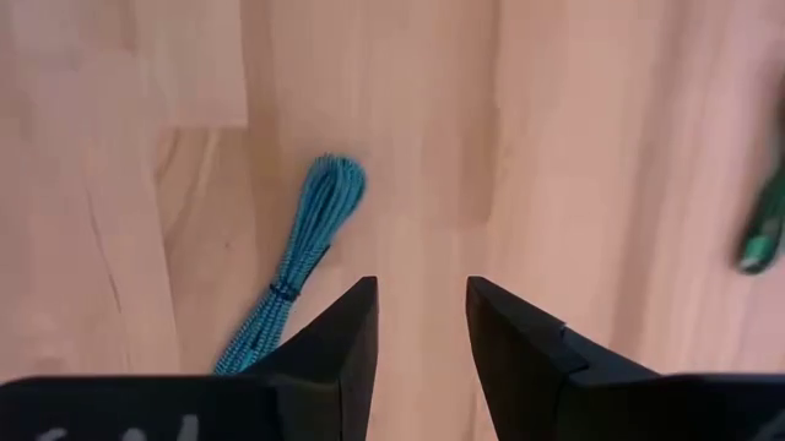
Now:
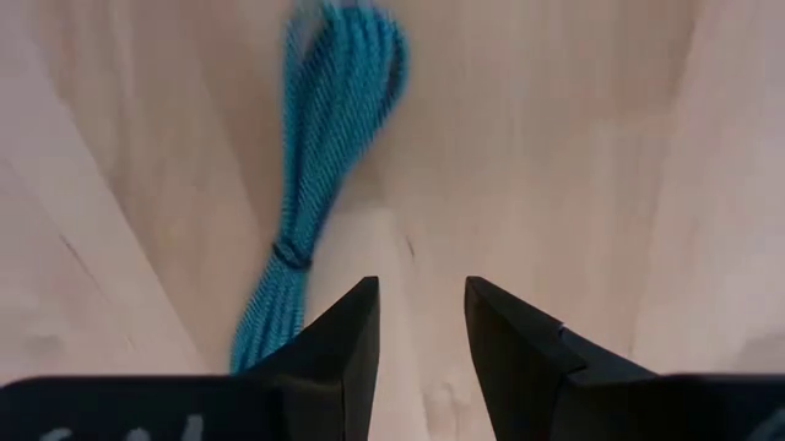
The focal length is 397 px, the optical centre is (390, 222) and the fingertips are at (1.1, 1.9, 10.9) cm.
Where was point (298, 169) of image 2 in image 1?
[300, 237]
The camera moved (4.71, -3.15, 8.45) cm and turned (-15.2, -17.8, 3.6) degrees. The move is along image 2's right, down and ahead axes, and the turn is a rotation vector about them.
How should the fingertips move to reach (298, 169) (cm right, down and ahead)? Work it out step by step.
In image 1: (300, 237)
Lens distortion: small
Corrected for the turn = (300, 237) rotated by (15.2, 17.8, -3.6) degrees = (423, 132)
Shift in x = 423 − 298 = 125 px
Pixels from centre = 423 − 390 = 33 px
Depth = (focal length × move right − pixels from centre × move ahead) / shift = (397 × 4.71 − 33 × 8.45) / 125 = (1869.87 − 278.85) / 125 = 1591.02 / 125 = 12.7 cm
Right of the camera = (x − centre x) × depth / focal length = (298 − 390) × 12.7 / 397 = -2.9 cm
Down from the camera = (y − centre y) × depth / focal length = (169 − 222) × 12.7 / 397 = -1.7 cm
Offset = (right, down, depth) − fingertips = (-2.9, -1.7, 12.7) − (1.1, 1.9, 10.9) = (-4.0, -3.6, 1.8) cm
Between the fingers? no
